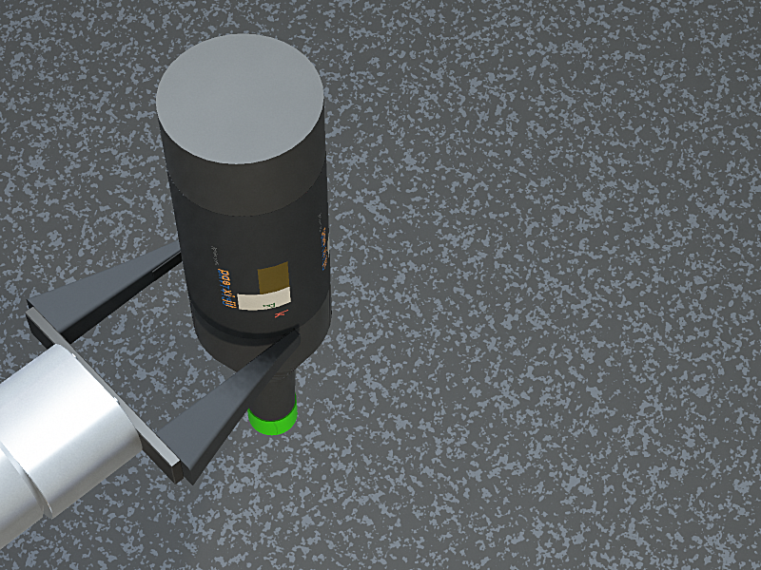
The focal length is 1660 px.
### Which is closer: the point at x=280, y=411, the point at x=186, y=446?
The point at x=186, y=446

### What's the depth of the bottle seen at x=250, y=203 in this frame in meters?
Approx. 0.759 metres

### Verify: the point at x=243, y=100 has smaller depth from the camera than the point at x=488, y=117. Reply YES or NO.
YES

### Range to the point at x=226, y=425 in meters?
Approx. 0.826 metres

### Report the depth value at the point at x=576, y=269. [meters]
Approx. 1.916 metres

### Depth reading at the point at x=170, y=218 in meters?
Approx. 1.948 metres

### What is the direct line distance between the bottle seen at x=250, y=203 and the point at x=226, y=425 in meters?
Approx. 0.128 metres

